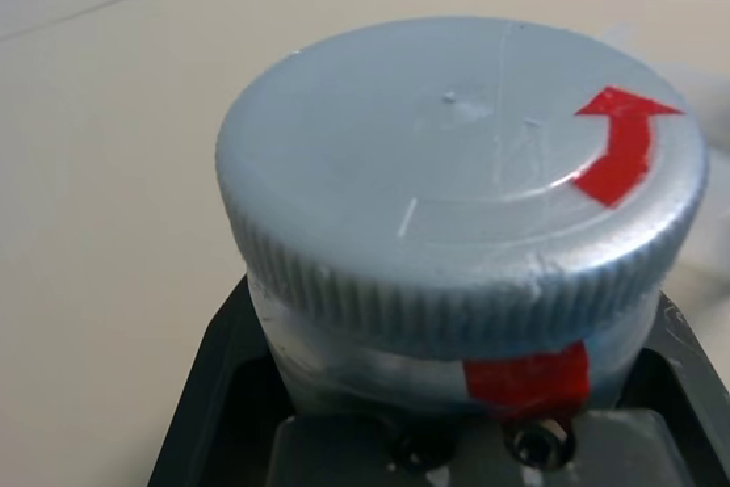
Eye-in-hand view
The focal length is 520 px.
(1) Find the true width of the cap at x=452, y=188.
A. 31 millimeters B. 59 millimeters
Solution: B
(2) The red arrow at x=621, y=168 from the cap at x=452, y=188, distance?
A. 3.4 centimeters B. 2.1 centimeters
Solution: B
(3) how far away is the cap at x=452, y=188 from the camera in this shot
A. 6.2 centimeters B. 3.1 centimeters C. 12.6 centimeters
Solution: A
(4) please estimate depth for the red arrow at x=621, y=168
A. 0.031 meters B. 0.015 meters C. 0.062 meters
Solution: C
